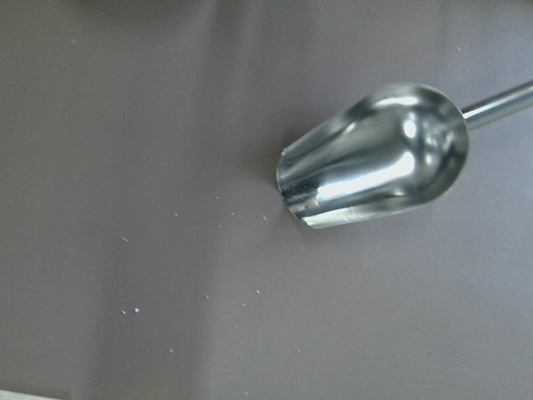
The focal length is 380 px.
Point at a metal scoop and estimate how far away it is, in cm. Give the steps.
Location: (387, 154)
Endpoints: (380, 90), (439, 195)
Size in pixels = sqrt((439 - 380)^2 + (195 - 90)^2) = 120 px
Real size ≈ 9.5 cm
Depth = focal length * real size / size in pixels = 380 * 9.5 / 120 = 30.1 cm
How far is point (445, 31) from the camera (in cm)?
34.2
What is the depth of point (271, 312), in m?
0.333
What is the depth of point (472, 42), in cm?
34.3
